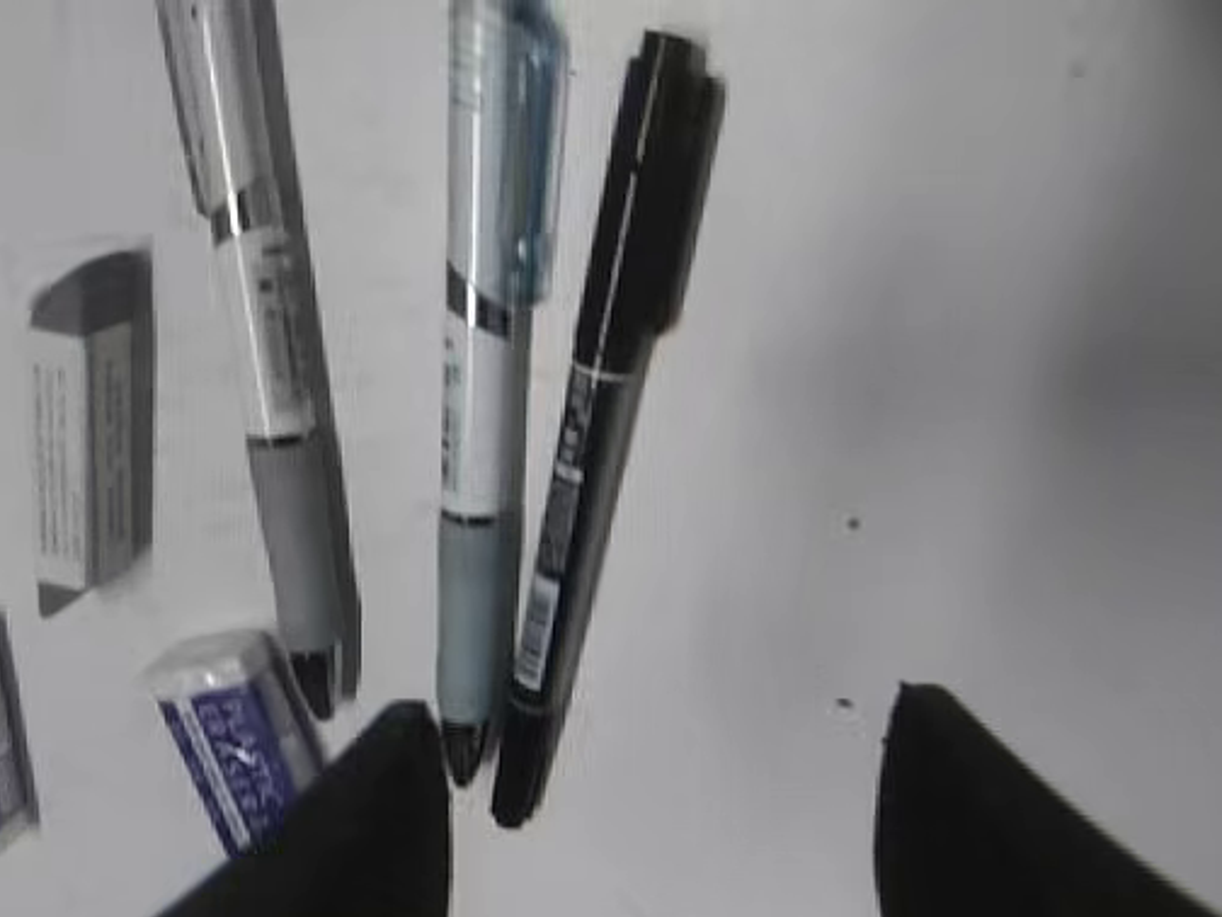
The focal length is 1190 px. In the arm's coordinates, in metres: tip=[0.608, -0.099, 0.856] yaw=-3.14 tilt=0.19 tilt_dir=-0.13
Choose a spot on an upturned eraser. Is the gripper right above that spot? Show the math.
Upturned eraser: at (98, 425)
Going straight down, the gripper lands at: (750, 499)
Error right in the image ~ -0.105 m
Error up in the image ~ 0.010 m
Image right, in the arm's axes = (cos(yaw), sin(yaw)) = (cos(-3.14), sin(-3.14)) = (-1.000, -0.002)
Image up, in the arm's axes = (-sin(yaw), cos(yaw)) = (0.002, -1.000)
Move = error right * image right + error up * image up = -0.105 * (-1.000, -0.002) + 0.010 * (0.002, -1.000) = (0.105, -0.010) m
Goal = tip + move = (0.608, -0.099) + (0.105, -0.010) = (0.713, -0.109) m
Length of the move = sqrt(0.105**2 + (-0.010)**2) = 0.105 m
Lined up (within 0.02 m)? 0.105 >= 0.02, so no
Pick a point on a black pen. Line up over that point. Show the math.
Black pen: at (612, 391)
Going straight down, the gripper lands at: (750, 499)
Error right in the image ~ -0.022 m
Error up in the image ~ 0.019 m
Image right, in the arm's axes = (cos(yaw), sin(yaw)) = (cos(-3.14), sin(-3.14)) = (-1.000, -0.002)
Image up, in the arm's axes = (-sin(yaw), cos(yaw)) = (0.002, -1.000)
Move = error right * image right + error up * image up = -0.022 * (-1.000, -0.002) + 0.019 * (0.002, -1.000) = (0.022, -0.019) m
Goal = tip + move = (0.608, -0.099) + (0.022, -0.019) = (0.630, -0.118) m
Length of the move = sqrt(0.022**2 + (-0.019)**2) = 0.029 m
Lined up already (within 0.02 m)? 0.029 >= 0.02, so no
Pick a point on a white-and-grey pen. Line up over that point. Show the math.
White-and-grey pen: at (272, 340)
Going straight down, the gripper lands at: (750, 499)
Error right in the image ~ -0.076 m
Error up in the image ~ 0.025 m
Image right, in the arm's axes = (cos(yaw), sin(yaw)) = (cos(-3.14), sin(-3.14)) = (-1.000, -0.002)
Image up, in the arm's axes = (-sin(yaw), cos(yaw)) = (0.002, -1.000)
Move = error right * image right + error up * image up = -0.076 * (-1.000, -0.002) + 0.025 * (0.002, -1.000) = (0.076, -0.025) m
Goal = tip + move = (0.608, -0.099) + (0.076, -0.025) = (0.684, -0.124) m
Length of the move = sqrt(0.076**2 + (-0.025)**2) = 0.080 m
Lined up already (within 0.02 m)? 0.080 >= 0.02, so no
